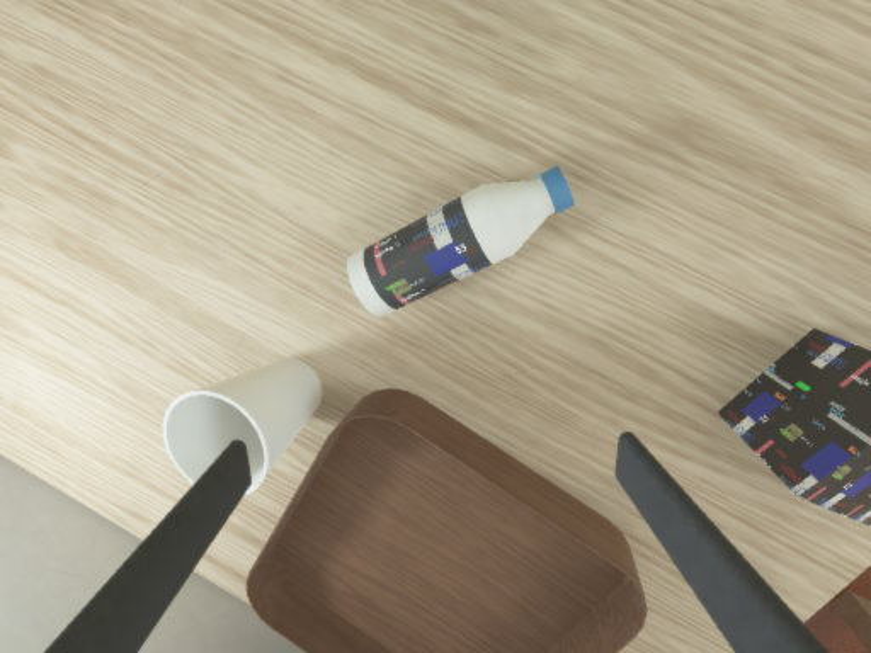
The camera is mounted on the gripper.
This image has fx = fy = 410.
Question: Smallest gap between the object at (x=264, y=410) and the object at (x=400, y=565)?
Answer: 0.9 inches

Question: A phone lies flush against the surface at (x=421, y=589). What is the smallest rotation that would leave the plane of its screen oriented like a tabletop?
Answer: 0°

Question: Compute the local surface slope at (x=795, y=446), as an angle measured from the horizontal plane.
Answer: 90°

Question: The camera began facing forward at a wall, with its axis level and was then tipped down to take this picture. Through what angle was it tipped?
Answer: 70°

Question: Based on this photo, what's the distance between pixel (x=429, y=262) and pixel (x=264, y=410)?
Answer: 6.4 inches

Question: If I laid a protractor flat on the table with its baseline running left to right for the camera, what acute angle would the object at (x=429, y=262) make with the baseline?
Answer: 27°

